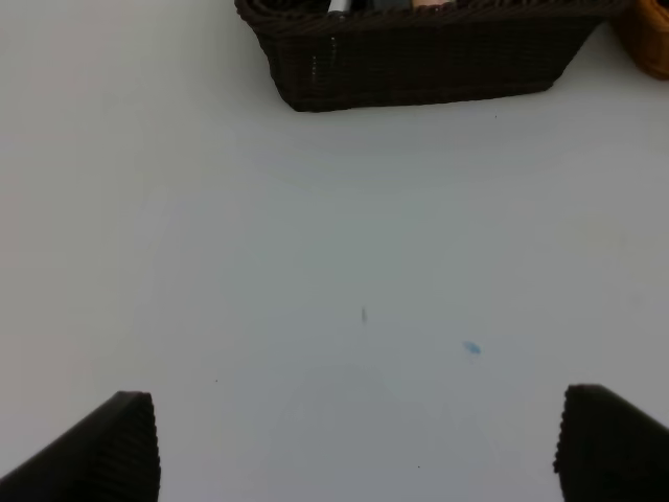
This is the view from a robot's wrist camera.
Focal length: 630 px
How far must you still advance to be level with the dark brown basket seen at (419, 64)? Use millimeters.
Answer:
412 millimeters
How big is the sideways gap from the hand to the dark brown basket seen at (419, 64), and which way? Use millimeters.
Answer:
right: 61 millimeters
